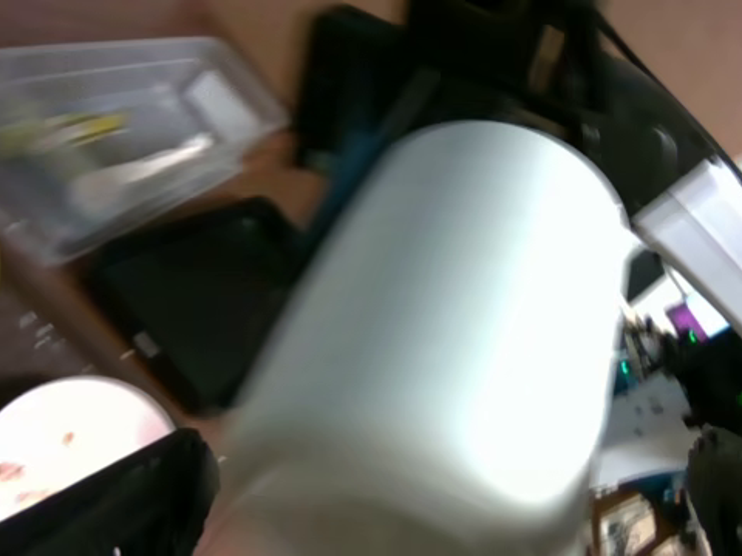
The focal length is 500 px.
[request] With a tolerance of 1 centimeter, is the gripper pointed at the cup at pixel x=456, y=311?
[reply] no
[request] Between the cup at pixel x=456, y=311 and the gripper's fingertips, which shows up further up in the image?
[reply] the cup at pixel x=456, y=311
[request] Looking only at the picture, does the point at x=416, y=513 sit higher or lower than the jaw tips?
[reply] lower
